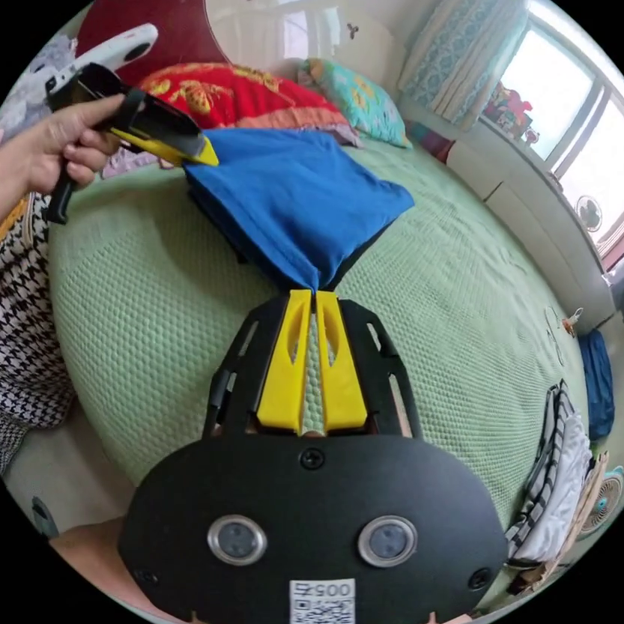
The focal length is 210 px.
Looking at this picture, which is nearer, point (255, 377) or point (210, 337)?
point (255, 377)

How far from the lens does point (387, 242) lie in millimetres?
262

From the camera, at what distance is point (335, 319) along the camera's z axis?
97mm

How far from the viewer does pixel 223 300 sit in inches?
6.73

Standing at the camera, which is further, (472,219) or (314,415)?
(472,219)

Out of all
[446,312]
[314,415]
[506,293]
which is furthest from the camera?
[506,293]

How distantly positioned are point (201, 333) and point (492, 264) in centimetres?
59.4

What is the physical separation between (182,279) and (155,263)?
36 millimetres

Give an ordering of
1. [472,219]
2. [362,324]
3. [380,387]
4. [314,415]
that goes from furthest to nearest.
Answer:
[472,219] > [314,415] > [362,324] > [380,387]

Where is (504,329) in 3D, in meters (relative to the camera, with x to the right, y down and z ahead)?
(0.342, 0.036, 0.277)

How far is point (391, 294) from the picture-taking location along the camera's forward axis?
215 millimetres

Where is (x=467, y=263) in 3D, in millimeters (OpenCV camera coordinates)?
(296, -90, 328)

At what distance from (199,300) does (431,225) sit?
16.43 inches

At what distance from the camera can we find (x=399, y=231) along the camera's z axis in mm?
291

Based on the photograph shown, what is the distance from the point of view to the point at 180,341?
0.478 ft

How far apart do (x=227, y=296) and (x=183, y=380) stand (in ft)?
0.254

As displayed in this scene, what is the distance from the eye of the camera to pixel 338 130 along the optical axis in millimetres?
406

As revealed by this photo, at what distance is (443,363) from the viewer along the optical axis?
195 millimetres

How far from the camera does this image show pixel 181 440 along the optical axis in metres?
0.114

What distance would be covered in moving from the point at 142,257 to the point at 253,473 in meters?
0.210

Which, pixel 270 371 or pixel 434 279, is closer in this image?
pixel 270 371

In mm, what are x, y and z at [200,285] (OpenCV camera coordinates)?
(-99, -23, 170)

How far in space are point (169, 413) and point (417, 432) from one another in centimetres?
15.3
